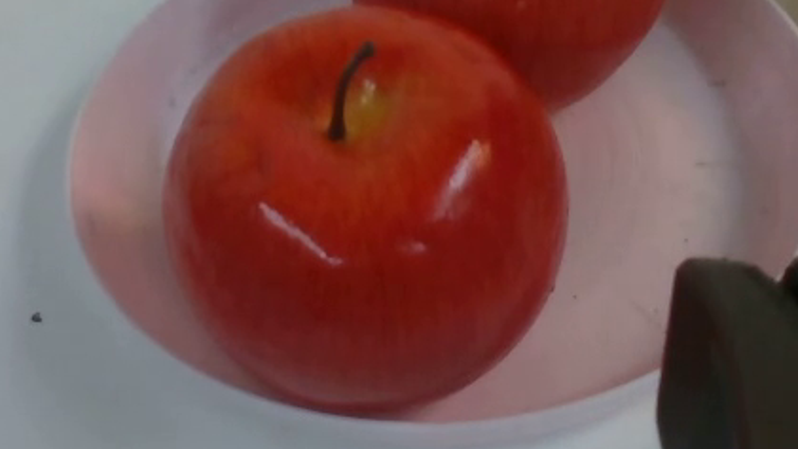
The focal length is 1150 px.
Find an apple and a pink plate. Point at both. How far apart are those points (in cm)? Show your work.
Apple: pixel (368, 190), depth ≈ 20.8 cm
Pink plate: pixel (696, 154), depth ≈ 28.9 cm
Gap across the image ≈ 8.5 cm
Depth gap = 28.9 - 20.8 = 8.1 cm
Straight-line distance = sqrt(gap across the image^2 + depth gap^2) = sqrt(8.5^2 + 8.1^2) = 11.7 cm
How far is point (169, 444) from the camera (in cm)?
25.3
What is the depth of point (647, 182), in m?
0.284
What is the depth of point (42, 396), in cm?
26.6
